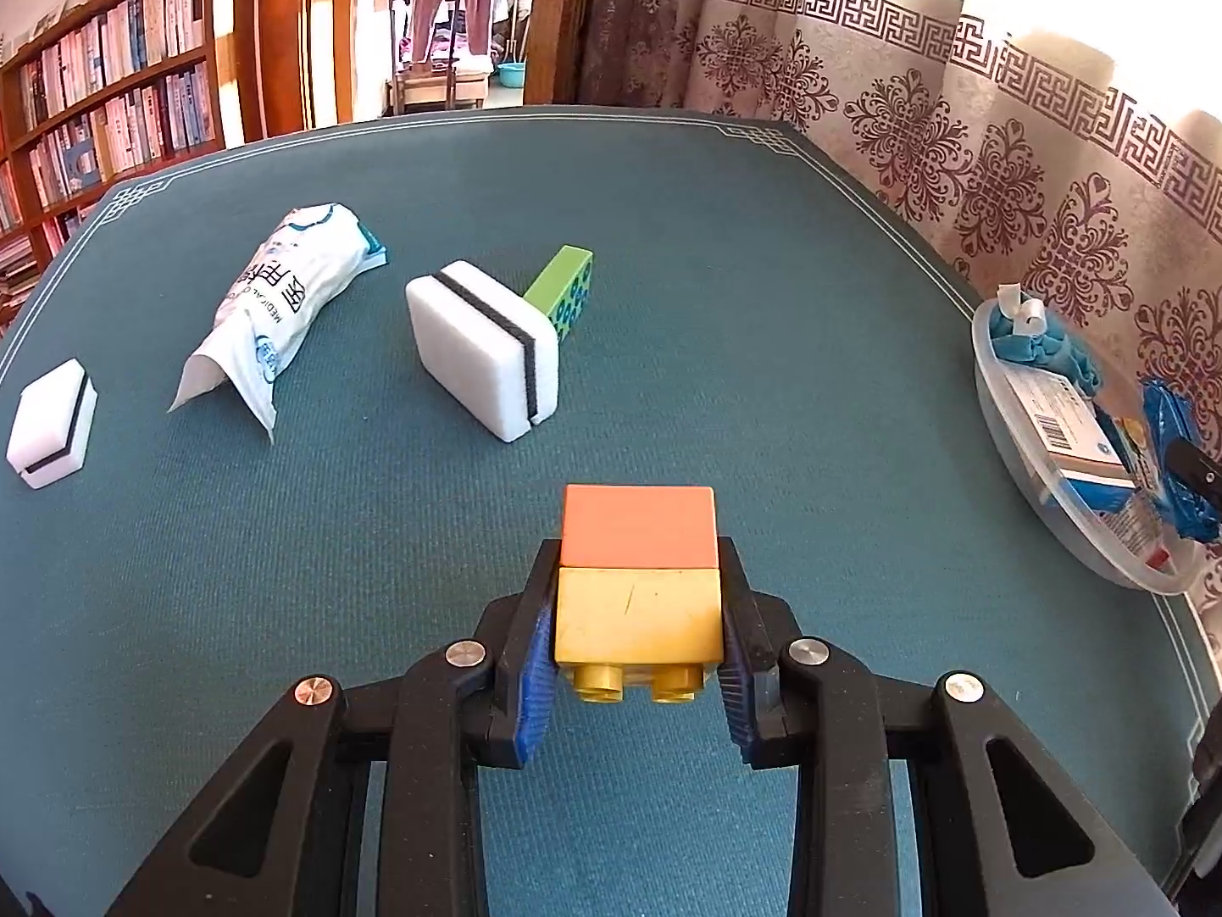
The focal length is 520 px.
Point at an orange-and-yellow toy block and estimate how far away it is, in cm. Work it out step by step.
Location: (640, 600)
Opposite edges: (557, 592), (720, 594)
Apparent size = √((720 − 557)² + (594 − 592)²) = 163 px
Real size ≈ 3.1 cm
Depth = focal length × real size ÷ apparent size = 520 × 3.1 ÷ 163 = 9.9 cm
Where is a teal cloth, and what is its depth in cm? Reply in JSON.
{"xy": [744, 267], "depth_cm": 29.8}
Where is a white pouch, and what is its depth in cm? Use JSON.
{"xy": [320, 248], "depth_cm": 19.2}
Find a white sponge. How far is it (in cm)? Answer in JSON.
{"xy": [485, 344], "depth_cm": 15.9}
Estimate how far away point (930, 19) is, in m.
0.367
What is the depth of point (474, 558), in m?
0.158
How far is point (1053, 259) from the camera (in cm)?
29.0
